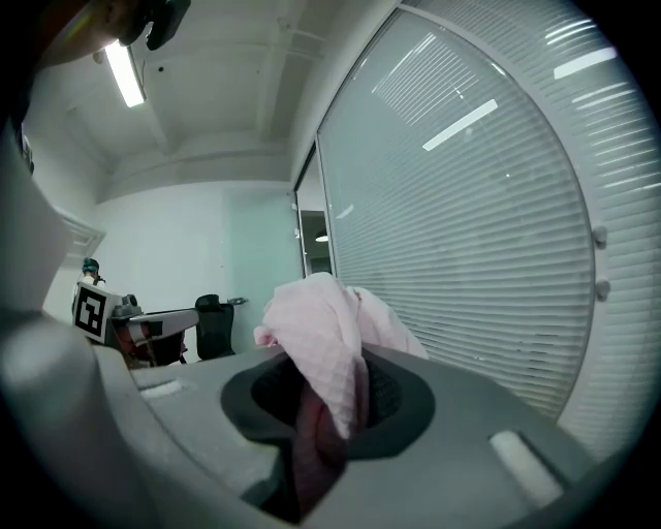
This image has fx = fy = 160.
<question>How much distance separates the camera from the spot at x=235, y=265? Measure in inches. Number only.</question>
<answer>66.6</answer>
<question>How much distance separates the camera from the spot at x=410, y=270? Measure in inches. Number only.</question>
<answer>21.6</answer>
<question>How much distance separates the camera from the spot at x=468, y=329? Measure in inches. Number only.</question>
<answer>13.9</answer>
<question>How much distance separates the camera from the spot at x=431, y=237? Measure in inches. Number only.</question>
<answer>18.1</answer>
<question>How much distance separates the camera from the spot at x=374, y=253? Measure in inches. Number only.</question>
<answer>28.4</answer>
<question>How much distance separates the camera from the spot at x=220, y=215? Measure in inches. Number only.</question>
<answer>65.7</answer>
